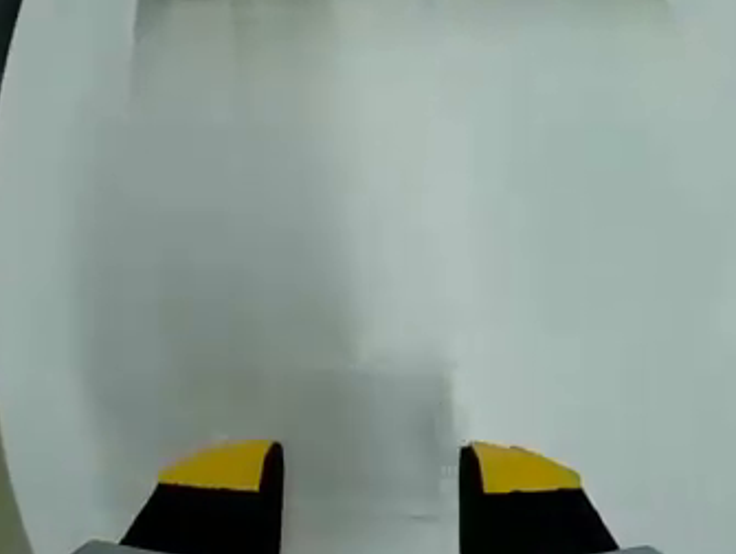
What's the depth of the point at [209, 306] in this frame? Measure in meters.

0.137

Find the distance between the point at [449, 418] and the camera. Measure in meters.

0.138

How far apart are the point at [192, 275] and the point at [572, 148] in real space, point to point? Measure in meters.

0.135

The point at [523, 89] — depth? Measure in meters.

0.150

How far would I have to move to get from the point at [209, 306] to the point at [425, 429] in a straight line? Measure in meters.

0.076

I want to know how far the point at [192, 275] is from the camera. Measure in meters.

0.137

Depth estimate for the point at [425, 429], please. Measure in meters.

0.137

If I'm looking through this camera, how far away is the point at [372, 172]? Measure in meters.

0.144

